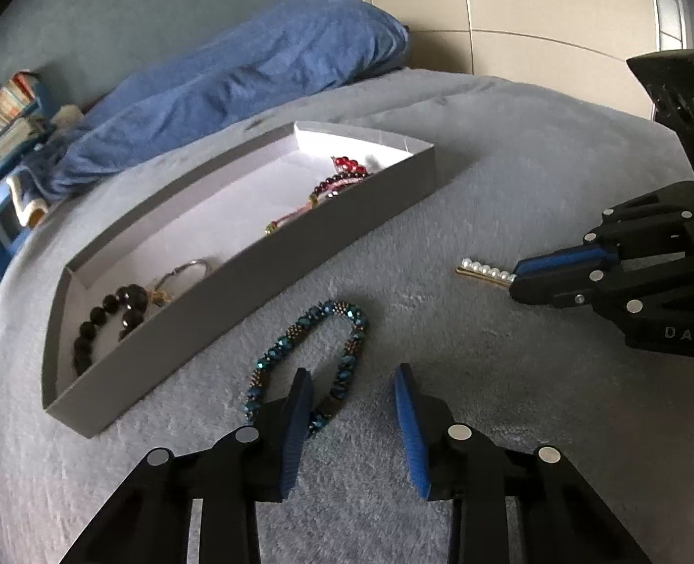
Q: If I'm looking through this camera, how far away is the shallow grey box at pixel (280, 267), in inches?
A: Maybe 6.1 in.
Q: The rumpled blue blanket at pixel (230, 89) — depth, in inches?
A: About 28.4 in from the camera.
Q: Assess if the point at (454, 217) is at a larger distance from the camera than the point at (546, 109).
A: no
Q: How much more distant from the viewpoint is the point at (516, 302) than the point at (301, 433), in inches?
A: Just about 1.5 in.
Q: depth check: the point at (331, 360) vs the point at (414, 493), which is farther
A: The point at (331, 360) is further.
